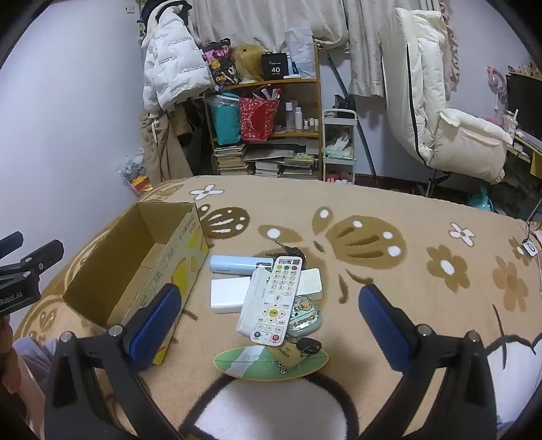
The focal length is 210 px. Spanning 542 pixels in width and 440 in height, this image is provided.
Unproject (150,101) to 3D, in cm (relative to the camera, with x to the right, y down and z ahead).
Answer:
(-68.3, -71.2, 90.4)

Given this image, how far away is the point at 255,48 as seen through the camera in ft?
3.02

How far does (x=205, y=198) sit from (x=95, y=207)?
3.511ft

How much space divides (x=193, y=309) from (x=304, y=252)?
0.720ft

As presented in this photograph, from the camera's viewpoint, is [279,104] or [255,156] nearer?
[279,104]

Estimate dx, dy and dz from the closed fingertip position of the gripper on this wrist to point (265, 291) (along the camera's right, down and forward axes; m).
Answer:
(-0.008, 0.061, 0.164)

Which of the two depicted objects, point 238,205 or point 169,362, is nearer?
point 169,362

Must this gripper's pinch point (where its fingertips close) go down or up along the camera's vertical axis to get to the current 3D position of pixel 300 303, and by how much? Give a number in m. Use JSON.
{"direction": "down", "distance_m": 0.073}

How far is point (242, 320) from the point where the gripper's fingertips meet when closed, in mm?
157

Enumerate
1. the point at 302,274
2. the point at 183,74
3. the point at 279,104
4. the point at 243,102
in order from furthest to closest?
the point at 279,104, the point at 243,102, the point at 183,74, the point at 302,274

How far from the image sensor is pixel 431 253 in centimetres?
32.4

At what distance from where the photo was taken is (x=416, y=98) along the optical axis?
1.766 feet

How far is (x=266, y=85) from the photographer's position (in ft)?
3.15

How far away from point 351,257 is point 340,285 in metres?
0.07

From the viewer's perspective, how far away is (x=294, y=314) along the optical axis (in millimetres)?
264

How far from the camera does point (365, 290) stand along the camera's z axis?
0.10 meters

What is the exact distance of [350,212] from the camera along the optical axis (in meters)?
0.47

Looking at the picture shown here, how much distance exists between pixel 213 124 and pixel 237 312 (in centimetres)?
121.0

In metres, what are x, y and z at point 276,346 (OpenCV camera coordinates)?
(0.008, 0.143, 0.217)

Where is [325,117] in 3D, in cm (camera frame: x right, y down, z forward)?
(30.4, -58.2, 100.1)

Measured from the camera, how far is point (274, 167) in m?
1.30

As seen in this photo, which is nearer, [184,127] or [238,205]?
[238,205]

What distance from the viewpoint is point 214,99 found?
1049mm

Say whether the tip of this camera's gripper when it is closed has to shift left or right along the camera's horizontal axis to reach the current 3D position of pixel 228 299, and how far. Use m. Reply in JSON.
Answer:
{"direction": "left", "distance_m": 0.061}

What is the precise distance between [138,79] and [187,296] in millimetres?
1687

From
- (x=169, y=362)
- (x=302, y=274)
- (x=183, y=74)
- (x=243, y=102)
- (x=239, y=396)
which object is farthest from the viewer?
(x=243, y=102)

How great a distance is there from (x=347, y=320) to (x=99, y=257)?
40.9 centimetres
